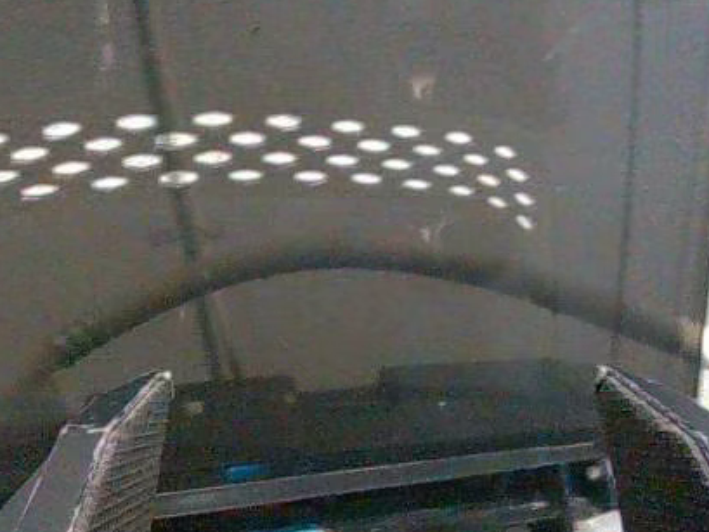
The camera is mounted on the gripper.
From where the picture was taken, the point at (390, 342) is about 10.8 inches away.
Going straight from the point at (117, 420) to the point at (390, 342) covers 7.6 inches.
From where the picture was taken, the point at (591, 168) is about 10.7 inches away.
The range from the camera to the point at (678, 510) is 3.3 inches.
